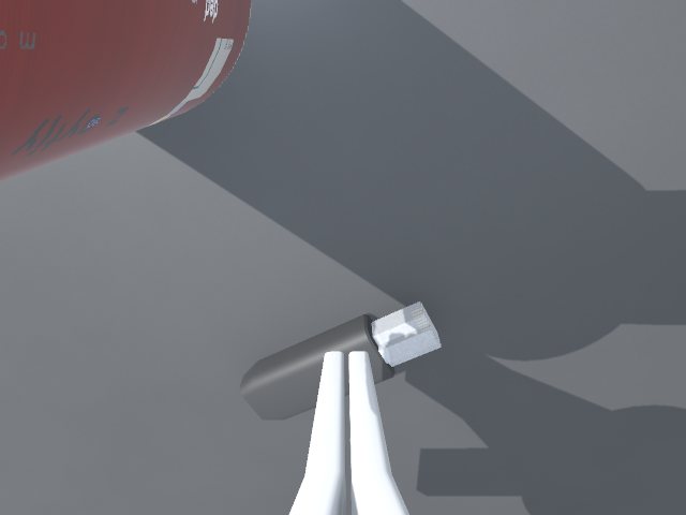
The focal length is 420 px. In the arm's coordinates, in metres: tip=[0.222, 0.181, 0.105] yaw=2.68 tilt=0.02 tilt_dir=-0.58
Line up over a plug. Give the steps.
Plug: pixel (300, 363)
Spot straight below the gripper: (348, 309)
Error right in the picture ≈ -0.013 m
Error up in the picture ≈ -0.010 m
Picture right, in the arm's axes = (cos(yaw), sin(yaw)) = (cos(2.68), sin(2.68)) = (-0.895, 0.445)
Picture up, in the arm's axes = (-sin(yaw), cos(yaw)) = (-0.445, -0.895)
Move = error right × picture right + error up × picture up = -0.013 × (-0.895, 0.445) + (-0.010) × (-0.445, -0.895) = (0.016, 0.003) m
New position = tip + move = (0.222, 0.181) + (0.016, 0.003) = (0.238, 0.184) m
Length of the move = √(0.016² + 0.003²) = 0.016 m
Already lined up (within 0.02 m)? 0.016 < 0.02, so yes
